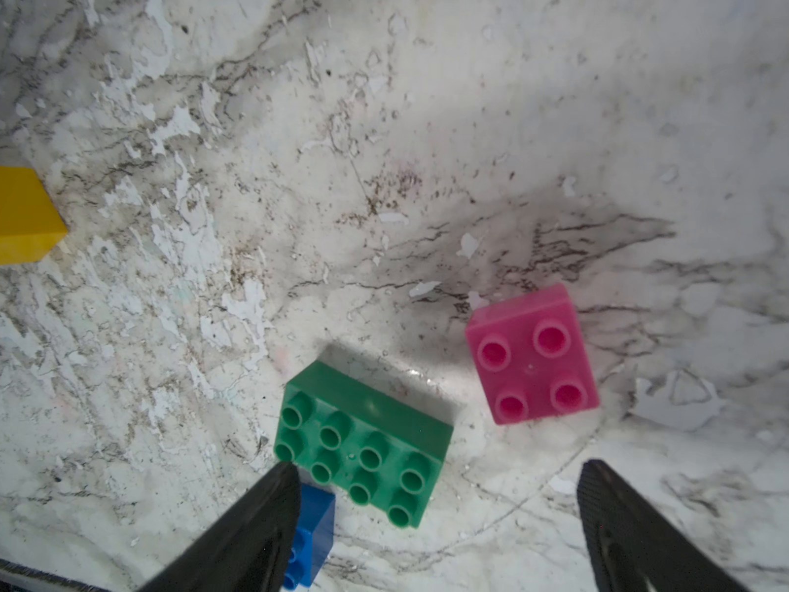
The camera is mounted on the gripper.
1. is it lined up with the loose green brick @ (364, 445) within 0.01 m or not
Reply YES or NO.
NO
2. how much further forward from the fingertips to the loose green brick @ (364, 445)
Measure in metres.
~0.018 m
